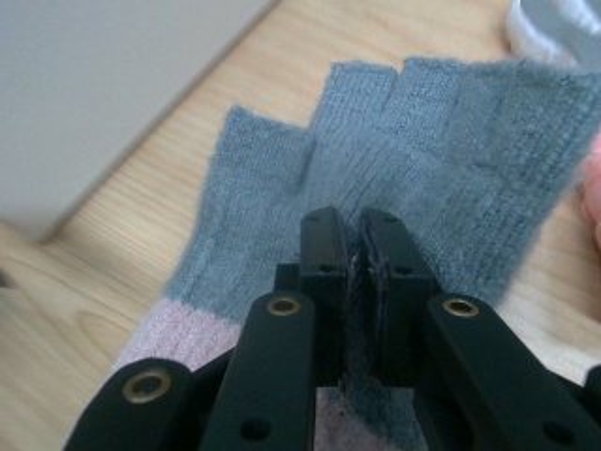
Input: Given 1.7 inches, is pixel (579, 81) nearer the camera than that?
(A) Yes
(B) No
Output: B
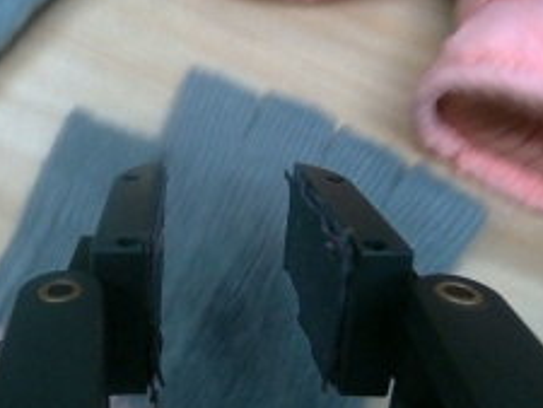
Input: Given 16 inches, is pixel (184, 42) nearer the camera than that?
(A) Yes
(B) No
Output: A
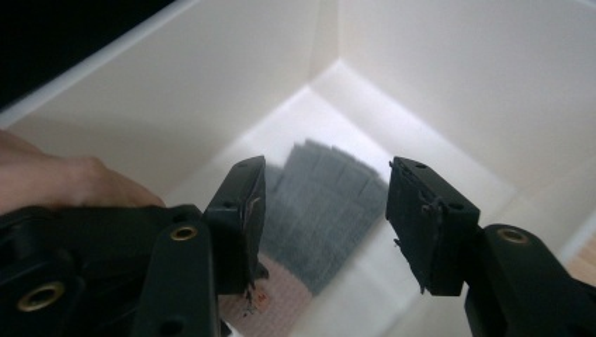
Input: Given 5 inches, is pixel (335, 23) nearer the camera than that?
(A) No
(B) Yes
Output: A
